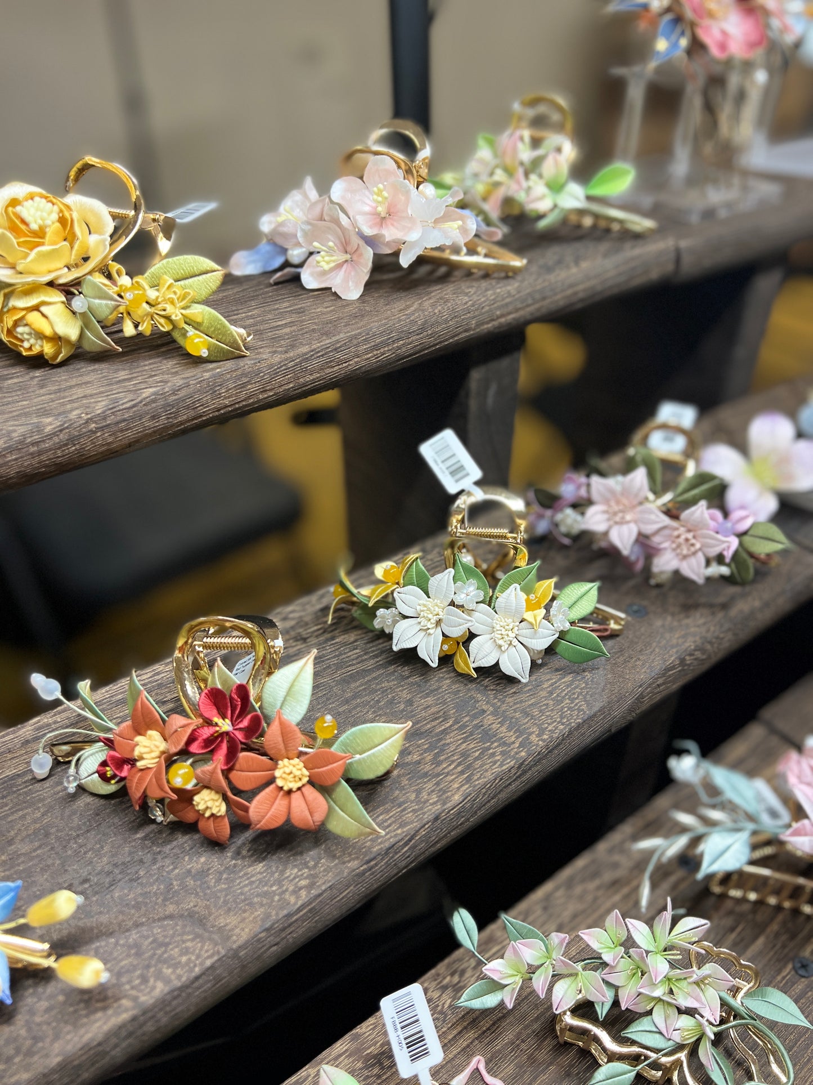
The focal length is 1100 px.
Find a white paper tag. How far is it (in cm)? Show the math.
Location: (451, 462)
Opposite edges: (431, 437), (478, 496)
Apparent size = sqrt((478 - 431)**2 + (496 - 437)**2) = 75 px
Actual size ~ 3.3 cm
Distance = focal length * actual size / apparent size = 1100 * 3.3 / 75 = 48.4 cm
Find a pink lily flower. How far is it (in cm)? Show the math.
Location: (335, 256)
Opposite edges: (325, 210), (351, 299)
Apparent size = sqrt((351 - 325)**2 + (299 - 210)**2) = 93 px
Actual size ~ 4.0 cm
Distance = focal length * actual size / apparent size = 1100 * 4.0 / 93 = 47.3 cm
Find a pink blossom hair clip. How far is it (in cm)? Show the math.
Location: (373, 220)
Opposite edges: (232, 257), (471, 211)
Apparent size = sqrt((471 - 232)**2 + (257 - 211)**2) = 243 px
Actual size ~ 10.3 cm
Distance = focal length * actual size / apparent size = 1100 * 10.3 / 243 = 46.6 cm
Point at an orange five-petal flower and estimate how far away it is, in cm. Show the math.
Location: (149, 749)
Opposite edges: (137, 808), (142, 690)
Apparent size = sqrt((142 - 137)**2 + (808 - 690)**2) = 118 px
Actual size ~ 4.2 cm
Distance = focal length * actual size / apparent size = 1100 * 4.2 / 118 = 39.2 cm
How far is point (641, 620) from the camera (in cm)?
48.8
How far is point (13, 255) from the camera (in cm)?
39.8
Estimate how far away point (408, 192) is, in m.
0.448
